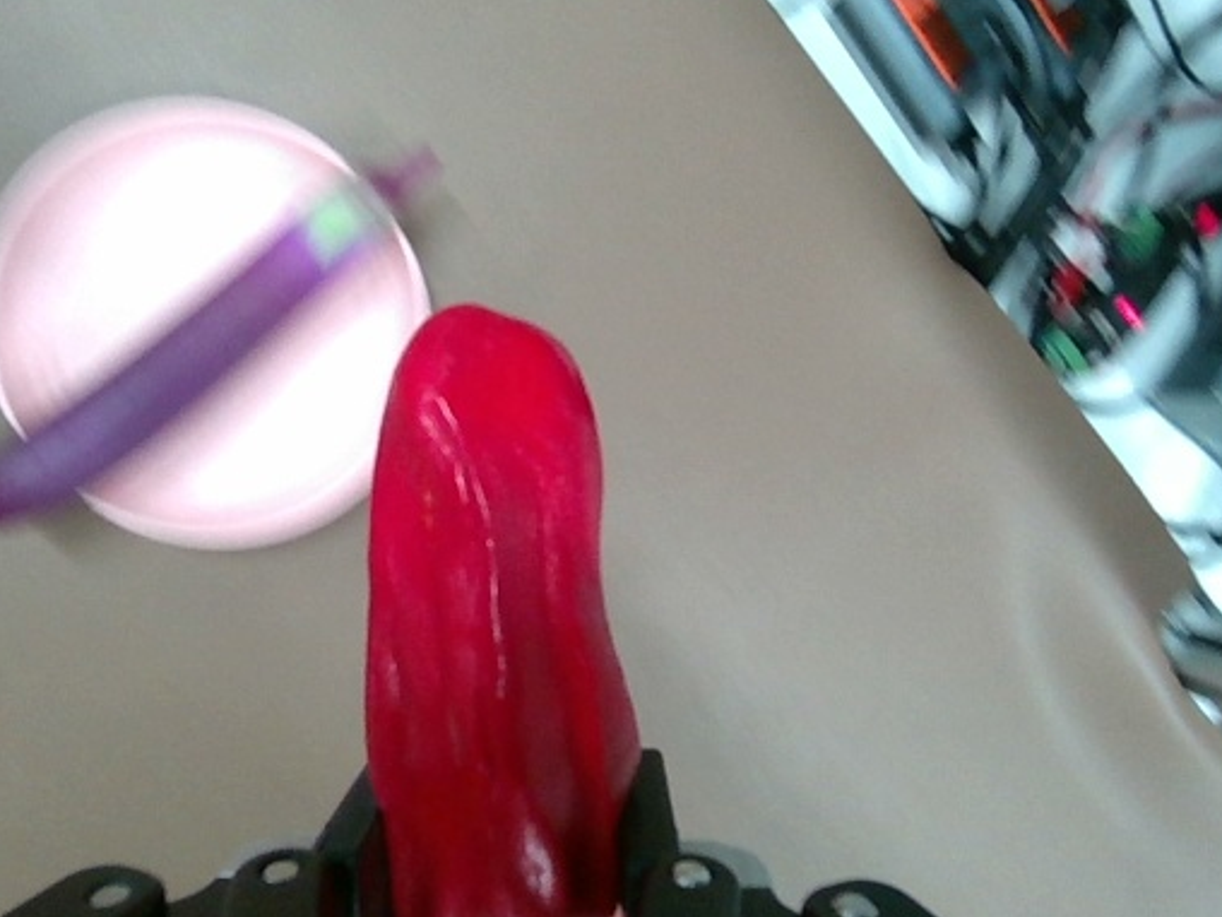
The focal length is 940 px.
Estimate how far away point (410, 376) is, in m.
0.117
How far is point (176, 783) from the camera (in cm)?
46.9
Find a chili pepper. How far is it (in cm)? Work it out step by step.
Location: (503, 737)
Edge pixels: (367, 682), (622, 672)
Apparent span = √((622 − 367)² + (682 − 672)²) = 255 px
Real span ≈ 3.3 cm
Depth = focal length × real span ÷ apparent span = 940 × 3.3 ÷ 255 = 12.2 cm
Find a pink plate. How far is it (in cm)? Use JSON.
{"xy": [135, 210], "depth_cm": 43.0}
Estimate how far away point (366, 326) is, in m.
0.454
